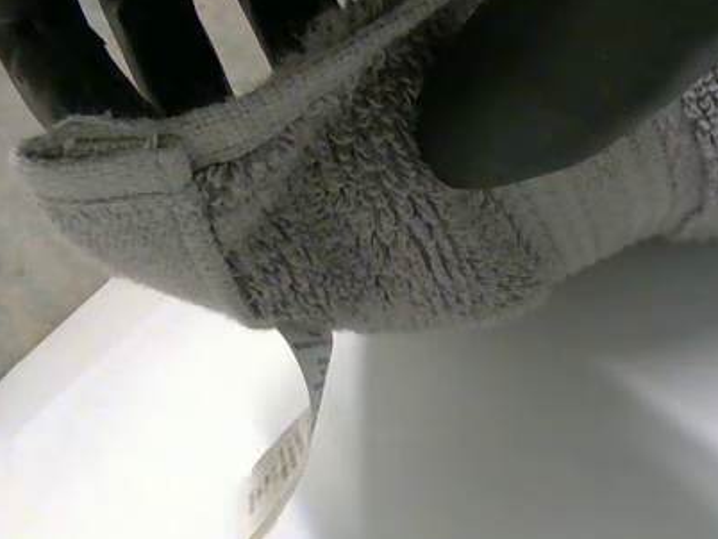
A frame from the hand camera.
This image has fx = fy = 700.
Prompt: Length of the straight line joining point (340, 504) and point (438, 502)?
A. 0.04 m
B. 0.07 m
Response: A. 0.04 m

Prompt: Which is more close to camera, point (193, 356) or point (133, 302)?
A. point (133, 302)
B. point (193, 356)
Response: B. point (193, 356)

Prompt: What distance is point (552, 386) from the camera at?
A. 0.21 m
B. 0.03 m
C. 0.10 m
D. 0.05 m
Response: A. 0.21 m

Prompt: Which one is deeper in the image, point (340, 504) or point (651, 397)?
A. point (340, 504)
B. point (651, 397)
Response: A. point (340, 504)

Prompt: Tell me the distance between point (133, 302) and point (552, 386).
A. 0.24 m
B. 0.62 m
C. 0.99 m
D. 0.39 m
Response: D. 0.39 m

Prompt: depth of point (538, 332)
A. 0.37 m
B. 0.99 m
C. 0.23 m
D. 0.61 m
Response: C. 0.23 m

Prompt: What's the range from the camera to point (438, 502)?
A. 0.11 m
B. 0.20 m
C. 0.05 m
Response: B. 0.20 m

